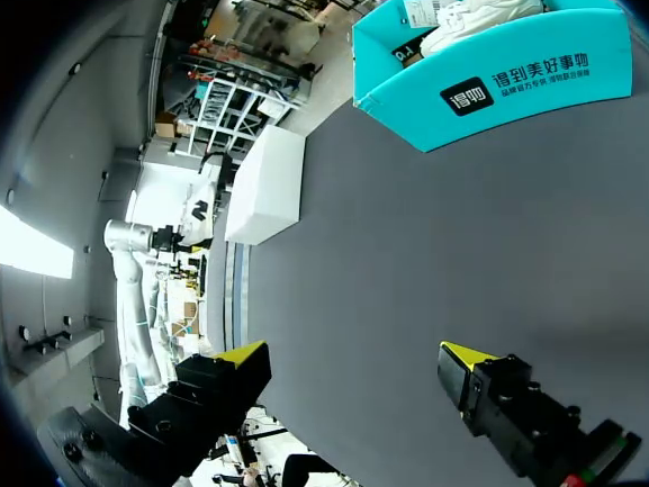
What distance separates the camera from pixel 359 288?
434 mm

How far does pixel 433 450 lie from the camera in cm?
23.2

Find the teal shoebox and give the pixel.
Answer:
[507, 78]

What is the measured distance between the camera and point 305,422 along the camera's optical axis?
52.9 centimetres

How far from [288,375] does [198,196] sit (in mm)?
723

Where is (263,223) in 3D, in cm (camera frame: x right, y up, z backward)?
(-18.0, 6.1, -68.4)

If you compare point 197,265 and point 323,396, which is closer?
point 323,396

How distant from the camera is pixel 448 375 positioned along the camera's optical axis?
8.4 centimetres

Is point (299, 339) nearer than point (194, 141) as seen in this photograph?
Yes

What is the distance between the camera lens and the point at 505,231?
0.229m

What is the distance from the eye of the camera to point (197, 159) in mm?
4330

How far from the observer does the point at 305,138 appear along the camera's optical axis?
0.741 m

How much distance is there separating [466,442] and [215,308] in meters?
2.026

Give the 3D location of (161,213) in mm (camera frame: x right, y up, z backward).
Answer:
(-3204, 640, -3794)

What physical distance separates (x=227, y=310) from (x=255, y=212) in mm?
1044

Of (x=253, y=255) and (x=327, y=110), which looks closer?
(x=253, y=255)

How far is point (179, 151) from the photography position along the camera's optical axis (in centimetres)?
406.6

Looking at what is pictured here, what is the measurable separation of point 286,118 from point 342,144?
3575 millimetres
